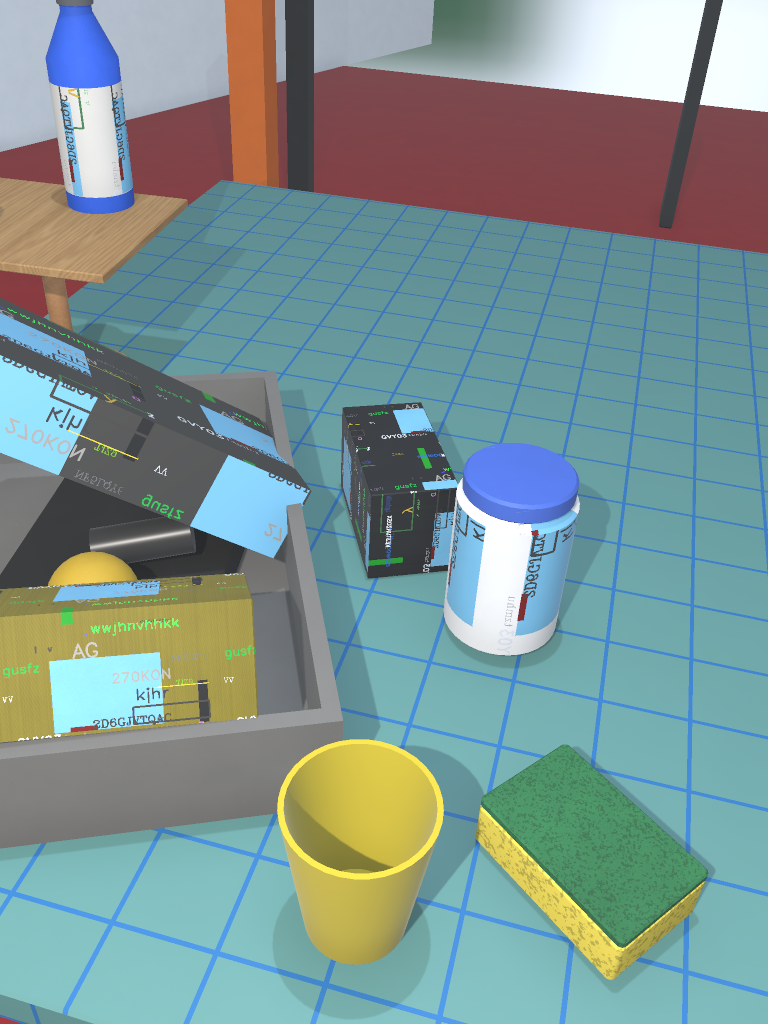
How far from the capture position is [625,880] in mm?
502

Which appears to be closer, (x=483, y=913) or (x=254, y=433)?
(x=483, y=913)

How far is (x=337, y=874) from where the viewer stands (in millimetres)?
434

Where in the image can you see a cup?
[358, 832]

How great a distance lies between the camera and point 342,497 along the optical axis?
32.53 inches

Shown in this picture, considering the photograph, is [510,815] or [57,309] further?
[57,309]

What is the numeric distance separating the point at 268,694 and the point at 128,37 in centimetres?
369.1

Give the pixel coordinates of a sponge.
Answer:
(589, 858)

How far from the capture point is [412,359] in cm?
103.2

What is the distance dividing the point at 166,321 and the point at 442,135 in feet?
10.053

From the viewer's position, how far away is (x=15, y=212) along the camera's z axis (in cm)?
87.9

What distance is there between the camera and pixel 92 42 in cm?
81.1

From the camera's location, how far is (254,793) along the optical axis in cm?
55.5

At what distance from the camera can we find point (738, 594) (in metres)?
0.747

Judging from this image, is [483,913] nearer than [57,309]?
Yes

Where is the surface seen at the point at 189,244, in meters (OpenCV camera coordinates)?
(-0.253, -0.348, 1.260)

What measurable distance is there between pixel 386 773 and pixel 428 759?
11.2 centimetres

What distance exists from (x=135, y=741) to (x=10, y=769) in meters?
0.065

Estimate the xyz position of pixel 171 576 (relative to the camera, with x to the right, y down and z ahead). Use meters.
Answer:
(-0.151, 0.046, 0.690)
